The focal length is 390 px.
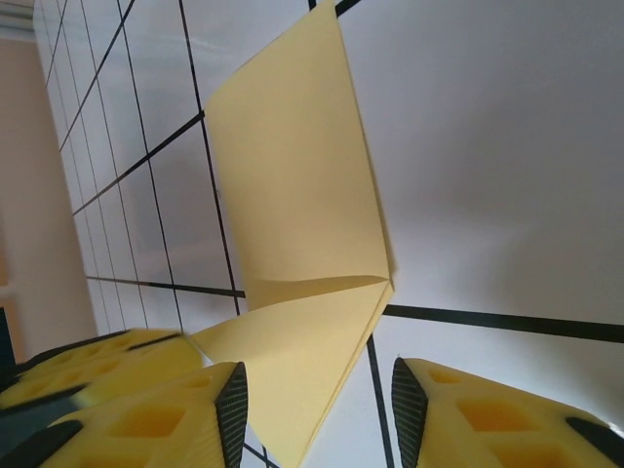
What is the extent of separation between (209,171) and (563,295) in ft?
0.587

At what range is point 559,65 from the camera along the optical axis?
3.21 inches

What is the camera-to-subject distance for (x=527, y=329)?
9.6 centimetres

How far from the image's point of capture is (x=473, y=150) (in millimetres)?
99

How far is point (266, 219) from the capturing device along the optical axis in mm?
178

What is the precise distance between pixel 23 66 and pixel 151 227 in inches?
20.18

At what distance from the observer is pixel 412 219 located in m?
0.117

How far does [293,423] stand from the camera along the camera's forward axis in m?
0.186

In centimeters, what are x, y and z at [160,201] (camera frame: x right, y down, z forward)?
(-11.2, -2.7, 28.4)

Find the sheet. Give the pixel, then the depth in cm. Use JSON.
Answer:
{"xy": [303, 195], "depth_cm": 15.5}

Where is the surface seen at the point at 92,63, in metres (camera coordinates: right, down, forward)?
(-0.211, -0.168, 0.367)

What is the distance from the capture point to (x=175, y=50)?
0.729ft

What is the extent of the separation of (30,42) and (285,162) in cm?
68.7

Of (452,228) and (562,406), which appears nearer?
(562,406)

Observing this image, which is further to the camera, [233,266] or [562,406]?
[233,266]

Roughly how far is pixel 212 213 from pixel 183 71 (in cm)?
8.2

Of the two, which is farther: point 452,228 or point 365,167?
point 365,167

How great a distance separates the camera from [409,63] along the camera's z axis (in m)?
0.109
